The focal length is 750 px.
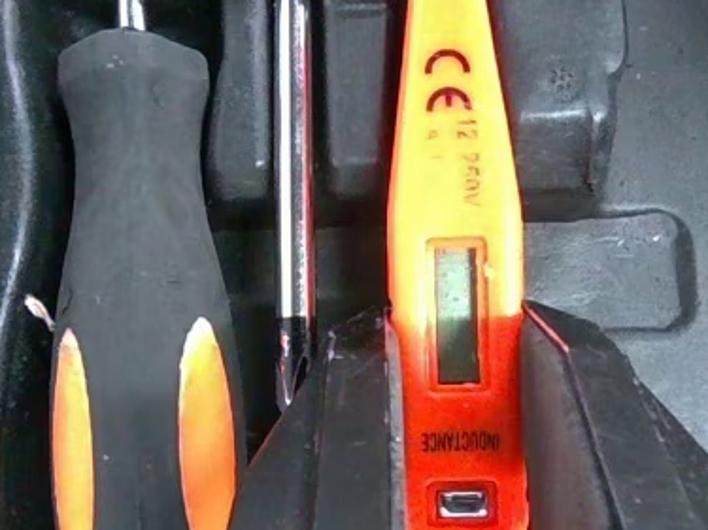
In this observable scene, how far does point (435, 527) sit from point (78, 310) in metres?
0.05

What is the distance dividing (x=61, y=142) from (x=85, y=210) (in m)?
0.01

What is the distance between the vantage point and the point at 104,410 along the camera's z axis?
89 millimetres

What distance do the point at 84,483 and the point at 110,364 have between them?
0.01m

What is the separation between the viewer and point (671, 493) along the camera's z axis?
6.1 centimetres

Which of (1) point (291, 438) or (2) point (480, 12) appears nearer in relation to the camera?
(1) point (291, 438)

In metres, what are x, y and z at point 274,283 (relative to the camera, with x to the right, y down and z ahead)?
(-0.011, 0.003, 0.102)

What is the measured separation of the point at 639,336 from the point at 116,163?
7.8cm

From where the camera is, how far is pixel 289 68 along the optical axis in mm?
100

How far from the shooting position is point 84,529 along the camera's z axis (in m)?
0.09

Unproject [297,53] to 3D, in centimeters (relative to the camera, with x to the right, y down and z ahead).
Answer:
(-0.7, -2.8, 10.0)

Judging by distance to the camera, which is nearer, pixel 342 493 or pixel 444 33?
pixel 342 493

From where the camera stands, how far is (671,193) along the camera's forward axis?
11.4 cm

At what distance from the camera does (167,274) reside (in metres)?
0.09

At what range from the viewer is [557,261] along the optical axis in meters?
0.11

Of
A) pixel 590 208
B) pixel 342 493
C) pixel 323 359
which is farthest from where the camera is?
pixel 590 208

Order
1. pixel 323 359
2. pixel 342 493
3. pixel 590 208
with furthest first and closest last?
1. pixel 590 208
2. pixel 323 359
3. pixel 342 493

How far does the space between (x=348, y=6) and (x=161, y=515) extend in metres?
0.07

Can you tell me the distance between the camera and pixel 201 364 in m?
0.09

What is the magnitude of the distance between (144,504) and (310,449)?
28 mm

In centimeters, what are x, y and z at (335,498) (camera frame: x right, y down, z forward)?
(-0.2, 2.0, 6.2)

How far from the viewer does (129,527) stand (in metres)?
0.09
